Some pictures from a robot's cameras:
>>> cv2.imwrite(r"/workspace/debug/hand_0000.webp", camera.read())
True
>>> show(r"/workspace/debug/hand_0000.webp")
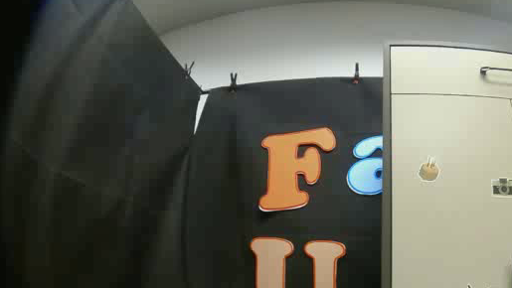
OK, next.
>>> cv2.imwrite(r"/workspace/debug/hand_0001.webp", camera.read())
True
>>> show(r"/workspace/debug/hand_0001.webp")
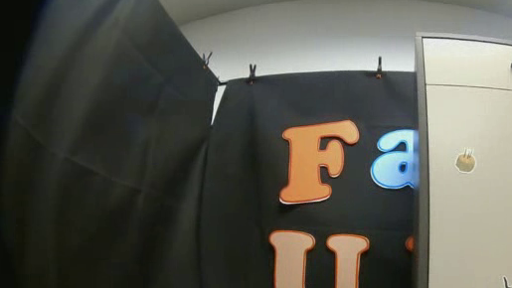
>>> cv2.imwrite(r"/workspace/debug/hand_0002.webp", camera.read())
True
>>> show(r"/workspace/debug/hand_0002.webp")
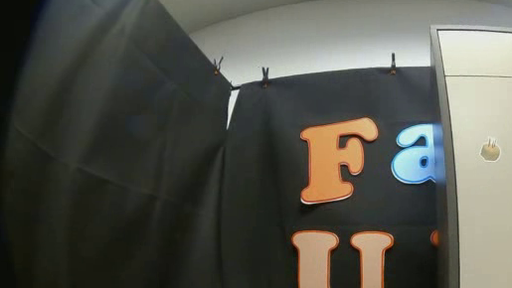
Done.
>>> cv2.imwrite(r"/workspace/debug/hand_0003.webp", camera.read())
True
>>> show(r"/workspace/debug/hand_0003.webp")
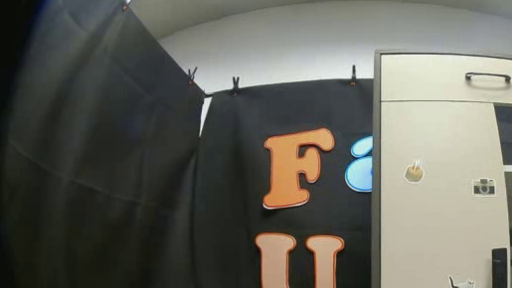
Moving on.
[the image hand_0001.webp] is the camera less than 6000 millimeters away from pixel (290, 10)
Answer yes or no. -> Yes
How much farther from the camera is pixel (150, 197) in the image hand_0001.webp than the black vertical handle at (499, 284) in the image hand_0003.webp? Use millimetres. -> 846 millimeters
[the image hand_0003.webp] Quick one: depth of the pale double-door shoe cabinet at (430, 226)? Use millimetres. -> Approx. 482 millimeters
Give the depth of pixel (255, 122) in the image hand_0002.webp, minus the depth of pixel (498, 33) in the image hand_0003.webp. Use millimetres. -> -502 millimeters
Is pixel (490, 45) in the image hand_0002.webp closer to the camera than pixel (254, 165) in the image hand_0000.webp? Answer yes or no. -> Yes
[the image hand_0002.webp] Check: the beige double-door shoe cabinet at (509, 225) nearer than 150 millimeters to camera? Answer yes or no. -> No
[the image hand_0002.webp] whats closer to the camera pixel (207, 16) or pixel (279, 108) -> Pixel (279, 108)
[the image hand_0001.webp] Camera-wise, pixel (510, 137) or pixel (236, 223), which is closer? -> Pixel (510, 137)
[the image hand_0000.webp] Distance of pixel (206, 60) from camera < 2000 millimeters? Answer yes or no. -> No
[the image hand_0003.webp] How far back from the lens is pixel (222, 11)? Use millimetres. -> Approx. 2990 millimeters
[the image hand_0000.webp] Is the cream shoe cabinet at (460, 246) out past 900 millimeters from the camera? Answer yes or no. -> No
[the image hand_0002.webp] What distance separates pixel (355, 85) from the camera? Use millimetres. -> Approx. 1220 millimeters
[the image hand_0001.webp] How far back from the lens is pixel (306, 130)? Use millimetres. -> Approx. 1203 millimeters
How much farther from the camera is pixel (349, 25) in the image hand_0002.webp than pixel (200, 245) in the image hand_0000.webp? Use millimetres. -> 1095 millimeters
